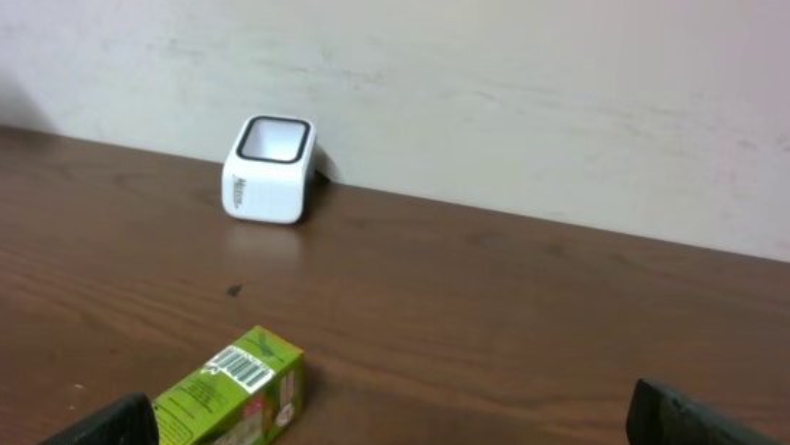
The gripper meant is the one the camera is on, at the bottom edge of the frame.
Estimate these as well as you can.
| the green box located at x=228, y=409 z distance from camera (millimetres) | 221 |
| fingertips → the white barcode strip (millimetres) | 174 |
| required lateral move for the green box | left |
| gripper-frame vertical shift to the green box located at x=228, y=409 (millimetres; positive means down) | 86 |
